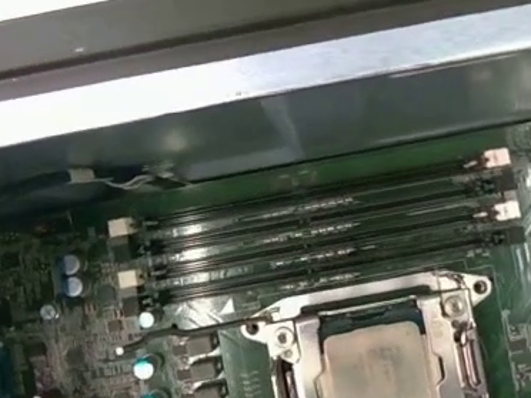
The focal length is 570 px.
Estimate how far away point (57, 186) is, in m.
0.19
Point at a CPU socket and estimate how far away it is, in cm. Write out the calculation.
Location: (397, 338)
Opposite edges: (275, 394), (482, 357)
Span in the image = sqrt((482 - 275)**2 + (394 - 357)**2) = 210 px
True span ~ 8.3 cm
Distance from the camera = focal length * true span / span in the image = 570 * 8.3 / 210 = 22.5 cm
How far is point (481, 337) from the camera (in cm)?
23.0
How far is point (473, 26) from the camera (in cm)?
8.4
